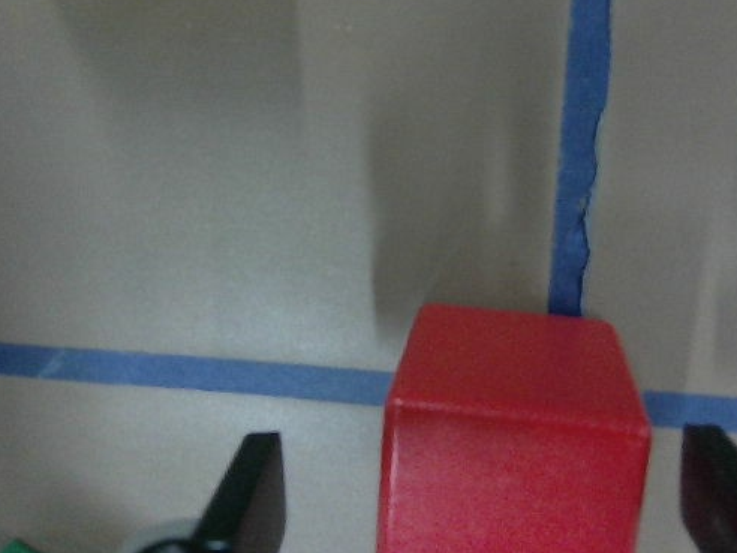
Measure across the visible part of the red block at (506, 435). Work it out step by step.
Actual size ≈ 4.9 cm
Edge pixels: (384, 429), (648, 444)
Size in the image = √((648 - 384)² + (444 - 429)²) = 264 px
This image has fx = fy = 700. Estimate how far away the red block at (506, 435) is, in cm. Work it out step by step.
Distance = focal length × actual size / size in the image = 700 × 4.9 / 264 = 13.0 cm
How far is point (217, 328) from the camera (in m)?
0.185
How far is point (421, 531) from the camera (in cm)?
13.4
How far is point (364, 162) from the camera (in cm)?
17.0
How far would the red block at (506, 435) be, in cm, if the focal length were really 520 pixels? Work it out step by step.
Distance = focal length × actual size / size in the image = 520 × 4.9 / 264 = 9.7 cm
